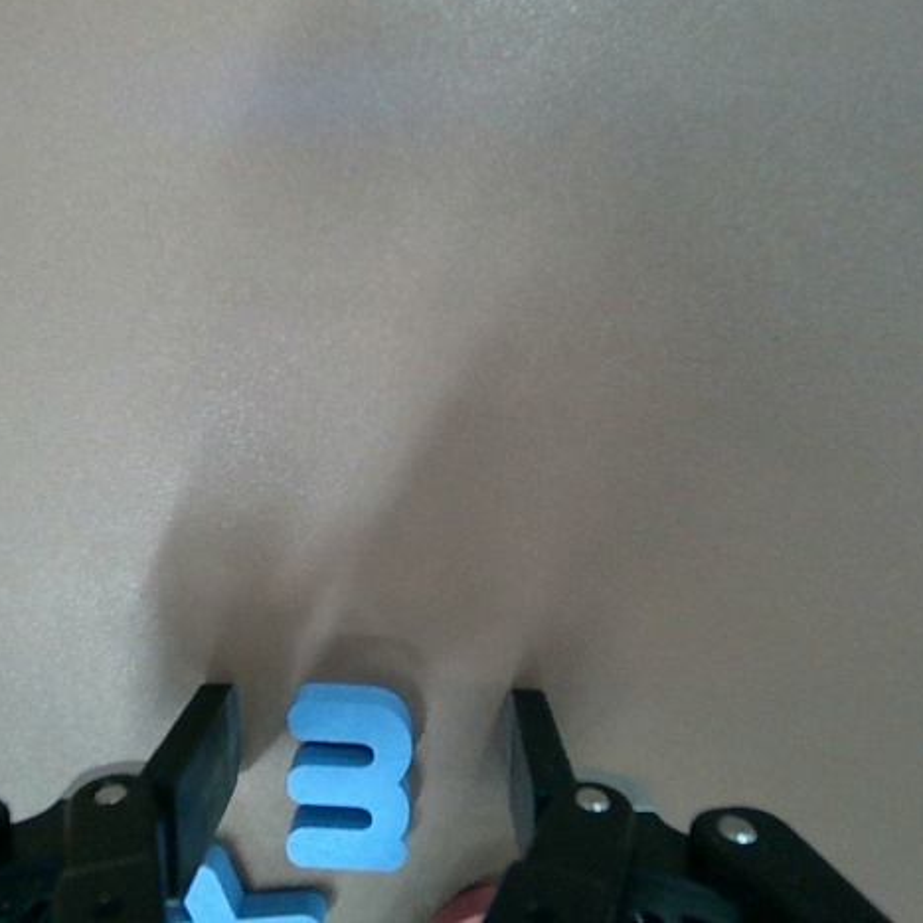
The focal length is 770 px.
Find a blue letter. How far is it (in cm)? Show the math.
Location: (348, 775)
Edges: (346, 869), (352, 684)
Apparent size = sqrt((352 - 346)^2 + (869 - 684)^2) = 185 px
Actual size: about 3.8 cm
Distance from the camera = focal length * actual size / apparent size = 770 * 3.8 / 185 = 15.8 cm
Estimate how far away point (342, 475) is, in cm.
14.5
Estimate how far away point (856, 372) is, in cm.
14.0
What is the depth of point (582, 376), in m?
0.14
